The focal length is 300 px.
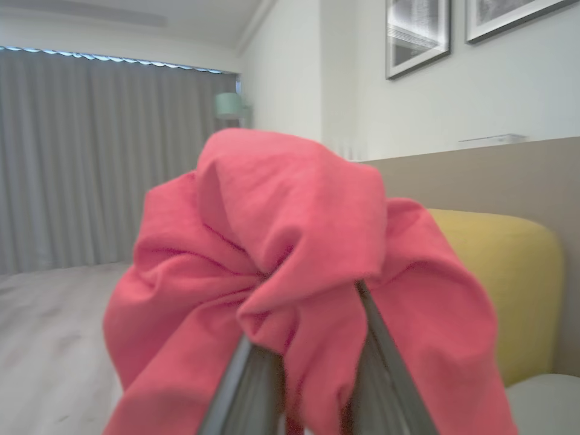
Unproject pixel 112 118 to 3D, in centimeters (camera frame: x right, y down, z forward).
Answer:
(-176.1, -98.0, 307.1)

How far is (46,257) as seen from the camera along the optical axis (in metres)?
2.913

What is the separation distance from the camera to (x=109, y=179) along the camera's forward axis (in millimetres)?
3092

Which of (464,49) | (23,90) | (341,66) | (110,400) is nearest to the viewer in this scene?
(110,400)

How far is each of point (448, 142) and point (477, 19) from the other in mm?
495

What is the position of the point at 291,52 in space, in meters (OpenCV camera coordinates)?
(0.014, -1.204, 2.202)

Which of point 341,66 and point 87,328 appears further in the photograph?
point 341,66

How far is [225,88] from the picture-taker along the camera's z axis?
348.7 cm

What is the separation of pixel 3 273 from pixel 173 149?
1.938 m

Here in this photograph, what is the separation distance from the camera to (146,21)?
2925 mm

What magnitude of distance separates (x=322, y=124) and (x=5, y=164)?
9.533 ft

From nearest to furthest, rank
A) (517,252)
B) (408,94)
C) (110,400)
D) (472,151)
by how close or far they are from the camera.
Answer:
(517,252)
(472,151)
(110,400)
(408,94)

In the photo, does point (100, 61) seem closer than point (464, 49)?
No

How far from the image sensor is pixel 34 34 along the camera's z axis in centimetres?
274.7

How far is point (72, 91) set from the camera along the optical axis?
9.604 feet

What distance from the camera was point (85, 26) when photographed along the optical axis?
9.490ft

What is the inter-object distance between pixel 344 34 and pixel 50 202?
9.795ft

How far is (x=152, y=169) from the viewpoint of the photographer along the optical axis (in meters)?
3.244

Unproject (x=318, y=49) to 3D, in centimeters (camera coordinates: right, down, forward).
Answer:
(17.5, -103.6, 184.0)

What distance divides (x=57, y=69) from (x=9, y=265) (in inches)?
73.56

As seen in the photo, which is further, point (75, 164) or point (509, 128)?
point (75, 164)

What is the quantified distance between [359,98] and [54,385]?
215.1 centimetres

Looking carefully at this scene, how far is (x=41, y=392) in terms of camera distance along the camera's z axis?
3.736ft
